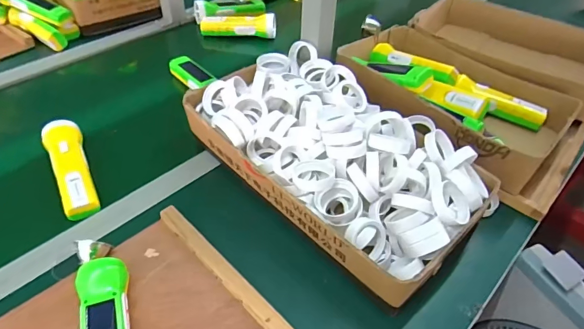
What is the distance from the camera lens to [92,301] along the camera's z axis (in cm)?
41.3

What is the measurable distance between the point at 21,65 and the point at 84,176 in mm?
431

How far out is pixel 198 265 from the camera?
0.490 m

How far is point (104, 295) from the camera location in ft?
1.370

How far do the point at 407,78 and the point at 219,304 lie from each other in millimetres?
413

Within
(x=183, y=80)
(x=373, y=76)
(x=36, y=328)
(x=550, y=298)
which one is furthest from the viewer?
(x=183, y=80)

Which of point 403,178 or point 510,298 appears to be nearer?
point 403,178

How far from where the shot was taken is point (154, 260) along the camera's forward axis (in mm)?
494

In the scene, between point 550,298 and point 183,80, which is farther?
point 183,80

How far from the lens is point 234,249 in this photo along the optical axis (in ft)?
1.692

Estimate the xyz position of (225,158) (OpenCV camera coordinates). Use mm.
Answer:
(-97, -9, 581)

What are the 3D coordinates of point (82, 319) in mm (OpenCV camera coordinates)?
(-211, 156, 406)

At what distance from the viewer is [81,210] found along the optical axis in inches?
20.97

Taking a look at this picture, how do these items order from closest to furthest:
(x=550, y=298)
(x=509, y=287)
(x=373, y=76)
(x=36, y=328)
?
(x=36, y=328) → (x=550, y=298) → (x=509, y=287) → (x=373, y=76)

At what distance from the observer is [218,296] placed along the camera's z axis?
466 millimetres

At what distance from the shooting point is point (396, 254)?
0.487 meters

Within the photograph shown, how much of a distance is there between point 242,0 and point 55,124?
0.589 m

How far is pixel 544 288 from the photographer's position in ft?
1.691

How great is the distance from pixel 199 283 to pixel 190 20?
0.698 metres

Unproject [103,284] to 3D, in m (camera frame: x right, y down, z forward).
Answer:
(-0.199, 0.126, 0.426)

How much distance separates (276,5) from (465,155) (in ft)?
2.248

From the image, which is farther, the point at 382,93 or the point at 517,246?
the point at 382,93

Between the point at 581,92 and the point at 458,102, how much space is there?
0.232 m
